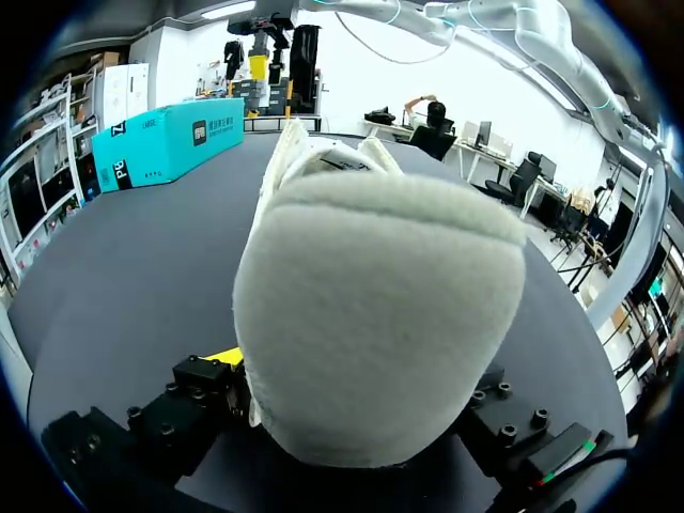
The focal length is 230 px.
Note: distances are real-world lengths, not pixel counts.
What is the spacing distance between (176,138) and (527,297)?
605 millimetres

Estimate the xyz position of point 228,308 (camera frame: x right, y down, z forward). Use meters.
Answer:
(-0.081, 0.034, 0.147)

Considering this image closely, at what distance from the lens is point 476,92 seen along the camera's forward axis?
212.5 centimetres

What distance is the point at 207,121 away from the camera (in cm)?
38.8

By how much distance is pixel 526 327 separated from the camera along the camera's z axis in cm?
15.6

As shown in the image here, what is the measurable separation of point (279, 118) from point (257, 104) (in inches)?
17.03

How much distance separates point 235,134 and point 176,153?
29.7 centimetres

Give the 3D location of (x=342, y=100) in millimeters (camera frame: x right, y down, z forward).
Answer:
(32, -2083, 2384)

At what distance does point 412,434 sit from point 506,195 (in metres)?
3.053

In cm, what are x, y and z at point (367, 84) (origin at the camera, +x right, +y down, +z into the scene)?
(34.8, -227.9, 223.6)

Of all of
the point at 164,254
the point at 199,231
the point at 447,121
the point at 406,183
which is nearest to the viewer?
the point at 406,183

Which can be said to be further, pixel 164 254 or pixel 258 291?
pixel 164 254

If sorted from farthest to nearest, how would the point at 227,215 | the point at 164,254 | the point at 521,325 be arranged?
1. the point at 227,215
2. the point at 164,254
3. the point at 521,325

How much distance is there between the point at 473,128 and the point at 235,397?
3757 millimetres

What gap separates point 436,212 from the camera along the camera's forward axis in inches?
1.56

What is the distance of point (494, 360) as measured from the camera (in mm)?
130

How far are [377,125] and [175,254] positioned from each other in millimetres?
2626

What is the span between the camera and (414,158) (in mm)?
619

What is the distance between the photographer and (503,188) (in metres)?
2.263

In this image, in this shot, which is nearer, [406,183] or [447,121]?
[406,183]

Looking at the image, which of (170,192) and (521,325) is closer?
(521,325)

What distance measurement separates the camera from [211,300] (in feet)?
0.489

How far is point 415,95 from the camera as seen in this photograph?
2296 millimetres
